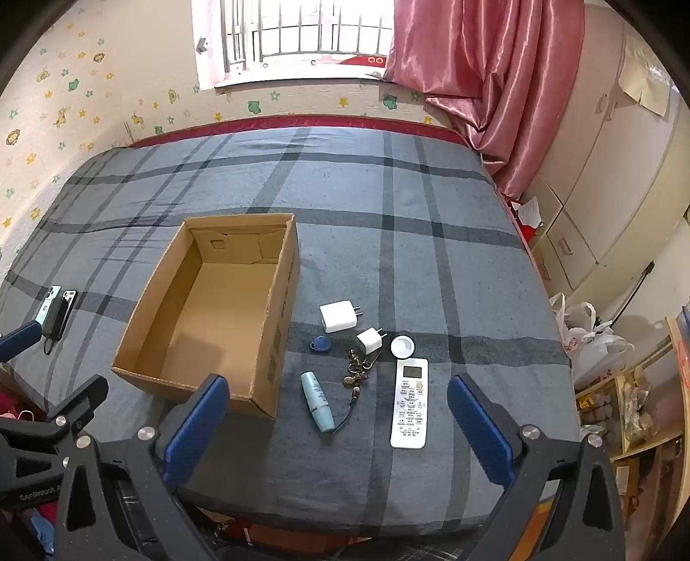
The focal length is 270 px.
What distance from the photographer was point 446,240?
0.55m

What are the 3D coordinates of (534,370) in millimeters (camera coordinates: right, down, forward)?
(338, 124, 361)

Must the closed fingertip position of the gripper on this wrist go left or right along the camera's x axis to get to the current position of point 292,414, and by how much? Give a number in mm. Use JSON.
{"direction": "left", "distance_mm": 68}

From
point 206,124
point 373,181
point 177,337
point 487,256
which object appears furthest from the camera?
point 206,124

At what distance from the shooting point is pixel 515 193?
3.789ft

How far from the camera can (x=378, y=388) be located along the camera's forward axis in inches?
14.41

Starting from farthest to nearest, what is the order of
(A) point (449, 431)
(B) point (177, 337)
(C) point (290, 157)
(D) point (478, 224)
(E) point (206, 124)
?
(E) point (206, 124), (C) point (290, 157), (D) point (478, 224), (B) point (177, 337), (A) point (449, 431)

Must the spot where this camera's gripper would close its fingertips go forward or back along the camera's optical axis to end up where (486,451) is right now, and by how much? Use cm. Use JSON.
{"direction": "back", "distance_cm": 5.7}

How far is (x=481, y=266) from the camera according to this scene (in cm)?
50.3

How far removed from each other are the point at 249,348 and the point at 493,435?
383mm

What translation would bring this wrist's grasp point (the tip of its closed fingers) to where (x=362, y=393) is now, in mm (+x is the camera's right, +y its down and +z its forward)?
(29, 97, 233)

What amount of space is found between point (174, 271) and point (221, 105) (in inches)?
49.66

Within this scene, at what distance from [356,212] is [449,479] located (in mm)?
559

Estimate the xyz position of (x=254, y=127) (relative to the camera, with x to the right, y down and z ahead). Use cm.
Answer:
(-43.9, -86.9, 109.0)

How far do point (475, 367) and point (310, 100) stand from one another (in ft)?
4.42

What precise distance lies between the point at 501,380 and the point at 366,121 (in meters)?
1.24

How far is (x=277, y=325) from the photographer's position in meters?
0.34

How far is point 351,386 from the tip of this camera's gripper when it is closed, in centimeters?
25.7

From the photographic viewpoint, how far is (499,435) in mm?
68

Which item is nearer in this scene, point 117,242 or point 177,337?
point 177,337

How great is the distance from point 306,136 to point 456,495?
104.8 cm

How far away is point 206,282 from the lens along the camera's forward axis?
47.3 cm

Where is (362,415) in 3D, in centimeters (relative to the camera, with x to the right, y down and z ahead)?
(3.0, 16.0, 34.3)

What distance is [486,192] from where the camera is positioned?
2.190 ft

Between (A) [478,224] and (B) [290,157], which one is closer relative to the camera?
(A) [478,224]

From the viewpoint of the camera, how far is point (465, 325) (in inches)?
16.69

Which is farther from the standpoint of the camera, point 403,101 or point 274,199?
point 403,101
